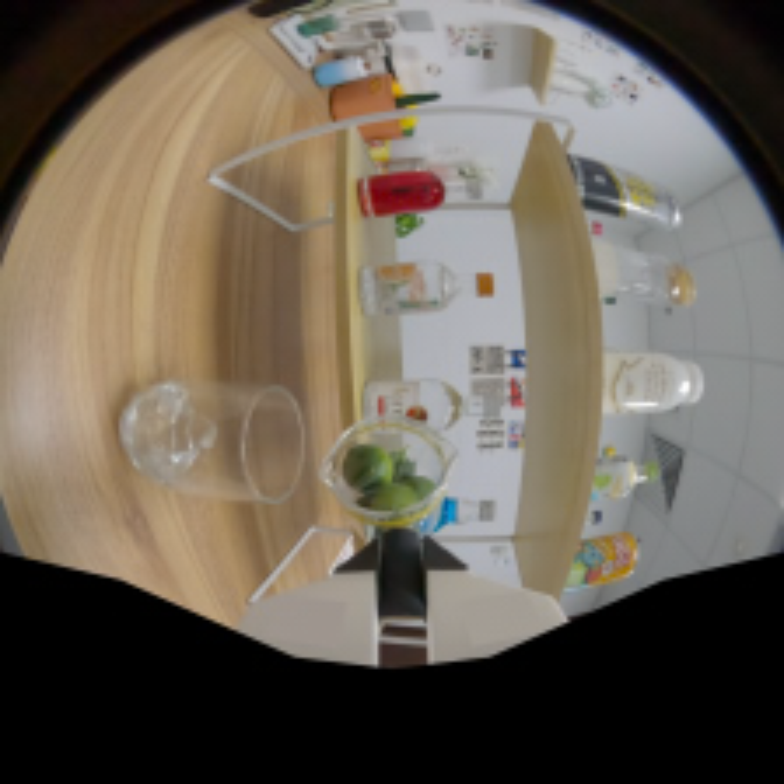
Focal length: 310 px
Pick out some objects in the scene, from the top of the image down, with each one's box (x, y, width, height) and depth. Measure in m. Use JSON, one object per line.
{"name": "wooden shelf", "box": [511, 122, 91, 476], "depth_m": 0.207}
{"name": "wooden shelf", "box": [332, 130, 70, 297], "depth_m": 0.241}
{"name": "red liquid bottle", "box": [357, 172, 87, 45], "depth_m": 0.202}
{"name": "clear glass bottle", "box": [357, 262, 137, 53], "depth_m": 0.203}
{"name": "clear glass bottle", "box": [364, 378, 102, 52], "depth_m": 0.209}
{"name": "clear drinking glass", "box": [119, 382, 185, 122], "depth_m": 0.124}
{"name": "colorful can", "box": [567, 532, 73, 60], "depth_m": 0.201}

